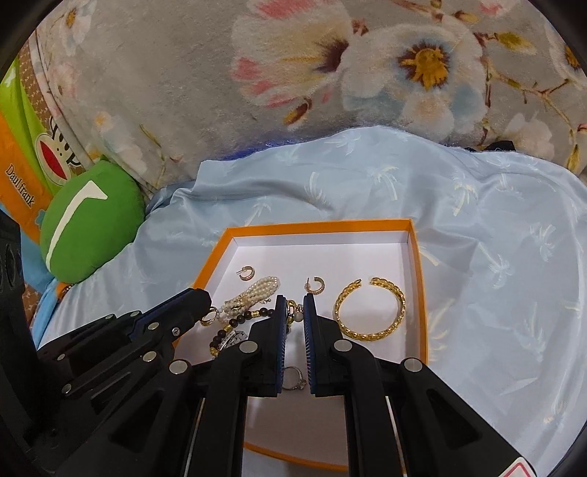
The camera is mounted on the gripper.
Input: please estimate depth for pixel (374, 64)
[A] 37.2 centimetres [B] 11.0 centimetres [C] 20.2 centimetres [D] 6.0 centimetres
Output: C
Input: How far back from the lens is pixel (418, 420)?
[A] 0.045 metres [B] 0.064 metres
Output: A
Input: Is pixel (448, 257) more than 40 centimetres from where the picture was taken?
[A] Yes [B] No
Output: B
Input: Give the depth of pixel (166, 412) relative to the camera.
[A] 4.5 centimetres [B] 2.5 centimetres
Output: A
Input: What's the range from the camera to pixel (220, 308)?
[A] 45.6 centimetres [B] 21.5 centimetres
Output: B
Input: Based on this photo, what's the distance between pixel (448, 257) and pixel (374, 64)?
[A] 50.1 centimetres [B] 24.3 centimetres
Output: B
